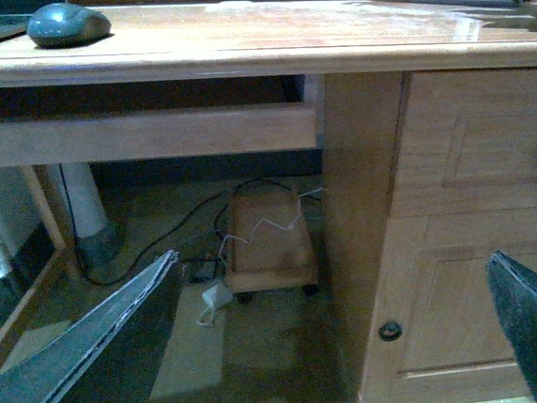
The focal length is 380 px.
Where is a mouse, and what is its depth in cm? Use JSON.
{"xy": [61, 24], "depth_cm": 38.6}
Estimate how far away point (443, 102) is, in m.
0.415
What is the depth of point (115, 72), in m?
0.355
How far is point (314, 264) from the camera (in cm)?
101.4
